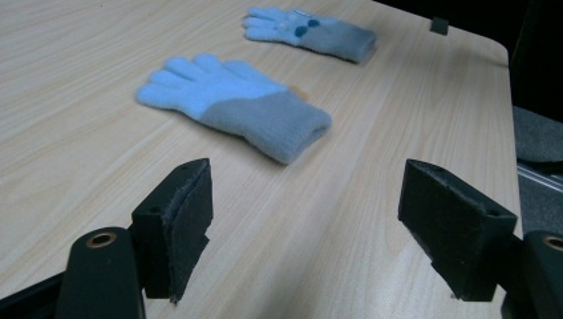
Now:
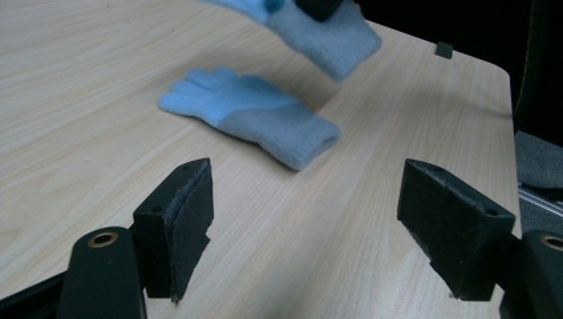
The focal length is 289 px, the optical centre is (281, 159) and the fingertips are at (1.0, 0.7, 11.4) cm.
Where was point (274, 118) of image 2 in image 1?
[260, 108]
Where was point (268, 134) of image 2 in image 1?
[254, 127]
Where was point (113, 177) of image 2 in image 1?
[88, 181]
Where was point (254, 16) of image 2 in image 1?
out of view
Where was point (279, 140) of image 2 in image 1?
[266, 132]
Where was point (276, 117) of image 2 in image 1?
[262, 107]
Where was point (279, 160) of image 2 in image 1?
[266, 153]
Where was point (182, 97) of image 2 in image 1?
[161, 89]
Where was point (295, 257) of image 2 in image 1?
[286, 258]
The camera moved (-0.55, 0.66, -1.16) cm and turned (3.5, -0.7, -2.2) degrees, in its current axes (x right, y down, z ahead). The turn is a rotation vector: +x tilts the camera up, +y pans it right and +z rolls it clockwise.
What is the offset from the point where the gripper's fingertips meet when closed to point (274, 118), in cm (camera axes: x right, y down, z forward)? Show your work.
Match in image 1: (260, 108)
Lens distortion: small
Corrected for the turn = (260, 108) rotated by (-3.5, 0.7, 2.2) degrees = (265, 125)
Shift in x = 265 - 274 = -9 px, too small to triangulate
Estimated depth ≈ 20.3 cm
Right of the camera = (x - centre x) × depth / focal length = (274 - 281) × 20.3 / 289 = -0.5 cm
Down from the camera = (y - centre y) × depth / focal length = (118 - 159) × 20.3 / 289 = -2.9 cm
Offset = (right, down, depth) - fingertips = (-0.5, -2.9, 20.3) - (1.0, 0.7, 11.4) = (-1.5, -3.6, 8.9) cm
Between the fingers? no
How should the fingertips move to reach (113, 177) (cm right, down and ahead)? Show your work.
Match in image 1: (88, 181)
Lens distortion: small
Corrected for the turn = (88, 181) rotated by (-3.5, 0.7, 2.2) degrees = (91, 191)
Shift in x = 91 - 113 = -22 px
Pixels from centre = 91 - 281 = -190 px
Depth = (focal length × move right - pixels from centre × move ahead) / shift = (289 × (-0.55) - (-190) × (-1.16)) / (-22) = (-158.95 - 220.4) / (-22) = -379.35 / (-22) = 17.2 cm
Right of the camera = (x - centre x) × depth / focal length = (113 - 281) × 17.2 / 289 = -10.0 cm
Down from the camera = (y - centre y) × depth / focal length = (177 - 159) × 17.2 / 289 = 1.1 cm
Offset = (right, down, depth) - fingertips = (-10.0, 1.1, 17.2) - (1.0, 0.7, 11.4) = (-11.0, 0.4, 5.8) cm
Between the fingers? no
